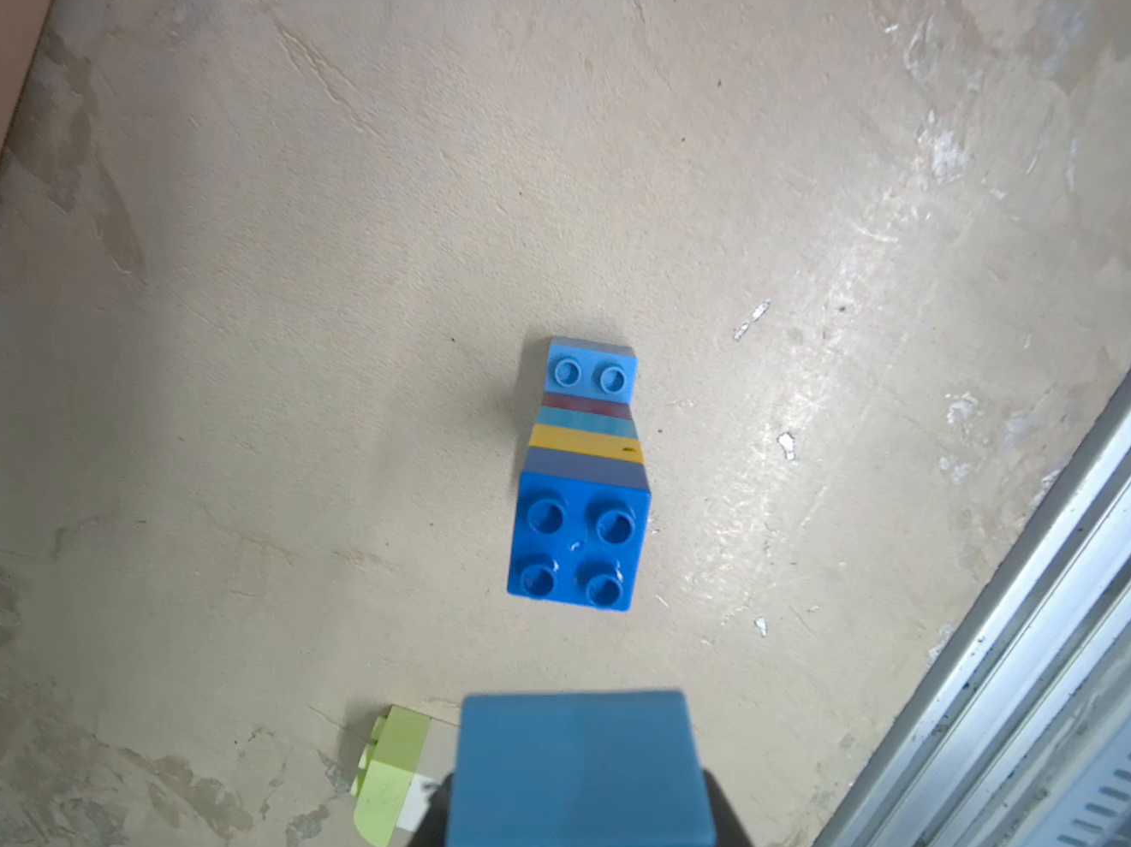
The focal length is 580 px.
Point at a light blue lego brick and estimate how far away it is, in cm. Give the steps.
Location: (580, 833)
Opposite edges: (447, 834), (713, 828)
Size in pixels = sqrt((713 - 447)^2 + (834 - 828)^2) = 266 px
Physical size: about 3.2 cm
Distance from the camera = focal length * physical size / size in pixels = 580 * 3.2 / 266 = 7.0 cm
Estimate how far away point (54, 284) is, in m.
0.20
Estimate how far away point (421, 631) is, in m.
0.26
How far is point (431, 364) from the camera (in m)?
0.22
